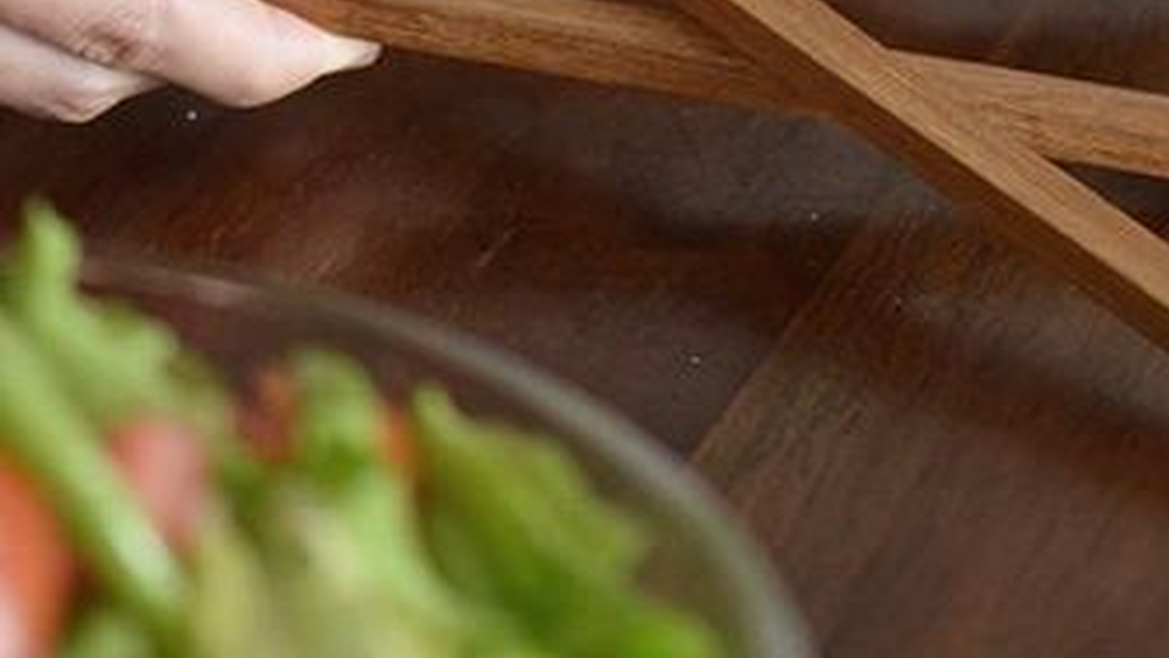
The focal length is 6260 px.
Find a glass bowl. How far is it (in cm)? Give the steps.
Pixel: (505, 397)
Edge pixels: (92, 257), (806, 635)
Size in the image = sqrt((806 - 92)^2 + (635 - 257)^2) = 808 px
Real size: about 8.5 cm
Distance from the camera = focal length * real size / size in the image = 6260 * 8.5 / 808 = 65.9 cm
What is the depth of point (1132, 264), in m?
0.765
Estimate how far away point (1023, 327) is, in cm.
77.8
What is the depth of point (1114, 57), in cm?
83.0
